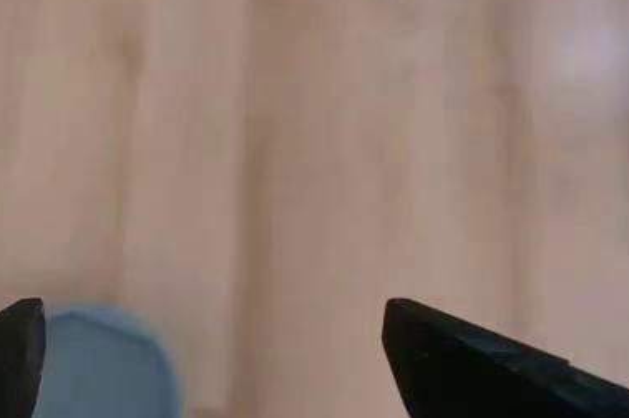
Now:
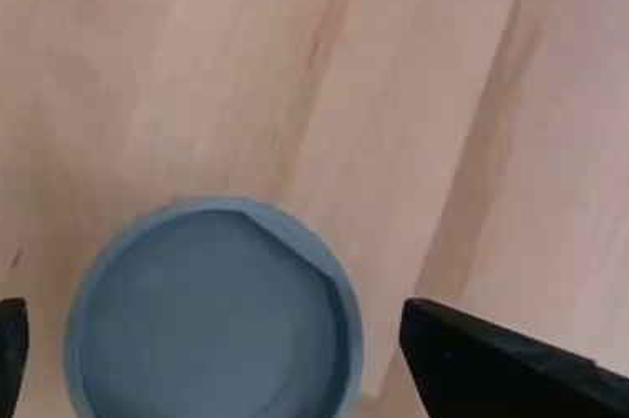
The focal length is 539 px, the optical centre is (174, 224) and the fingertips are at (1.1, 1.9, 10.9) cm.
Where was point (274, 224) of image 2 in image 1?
[101, 315]
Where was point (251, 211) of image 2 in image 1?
[81, 308]
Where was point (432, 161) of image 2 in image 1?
[216, 236]
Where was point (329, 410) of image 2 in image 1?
out of view
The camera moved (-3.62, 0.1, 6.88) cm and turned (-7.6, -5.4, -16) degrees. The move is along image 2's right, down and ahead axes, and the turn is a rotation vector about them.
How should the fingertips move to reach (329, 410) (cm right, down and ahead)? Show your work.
Match in image 1: out of view, so can't triangulate
Depth ≈ 11.3 cm
Right of the camera = (x − centre x) × depth ÷ focal length = (329 − 174) × 11.3 ÷ 539 = 3.2 cm
Down from the camera = (y − centre y) × depth ÷ focal length = (410 − 224) × 11.3 ÷ 539 = 3.9 cm
From the fingertips = (right, down, depth) − fingertips = (3.2, 3.9, 11.3) − (1.1, 1.9, 10.9) = (2.1, 2.0, 0.4) cm
Between the fingers? no
